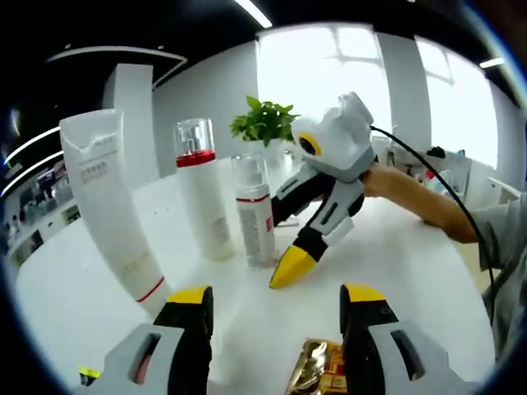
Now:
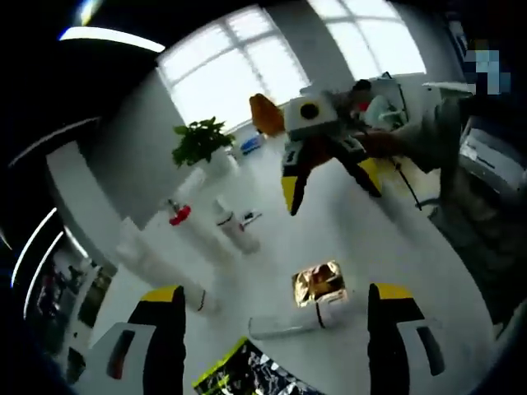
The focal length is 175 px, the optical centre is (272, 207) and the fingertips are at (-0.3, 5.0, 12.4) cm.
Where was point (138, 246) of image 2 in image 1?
[98, 152]
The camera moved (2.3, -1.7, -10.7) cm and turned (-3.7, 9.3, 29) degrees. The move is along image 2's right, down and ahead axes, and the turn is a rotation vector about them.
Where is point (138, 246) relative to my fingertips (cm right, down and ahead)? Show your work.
Match in image 1: (98, 152)
Lens distortion: too large to triangulate
Depth ~ 16.1 cm
Right of the camera ~ -16.0 cm
Down from the camera ~ 4.6 cm
From the fingertips = (right, down, depth) - fingertips = (-16.0, 4.6, 16.1) - (-0.3, 5.0, 12.4) = (-15.7, -0.4, 3.7) cm
Between the fingers? no
